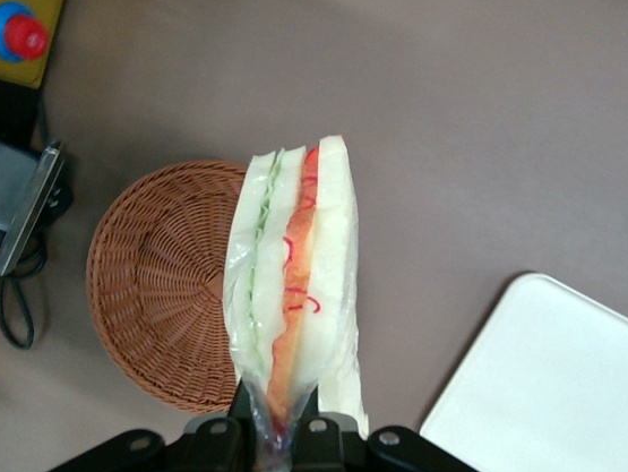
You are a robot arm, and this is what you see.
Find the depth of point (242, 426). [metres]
0.120 m
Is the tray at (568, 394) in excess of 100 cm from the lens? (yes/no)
No
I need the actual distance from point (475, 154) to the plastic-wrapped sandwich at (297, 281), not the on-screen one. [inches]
15.8 in
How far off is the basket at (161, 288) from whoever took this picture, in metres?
0.546 m
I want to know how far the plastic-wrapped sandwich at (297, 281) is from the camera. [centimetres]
14.7 cm
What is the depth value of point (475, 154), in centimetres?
48.5 cm
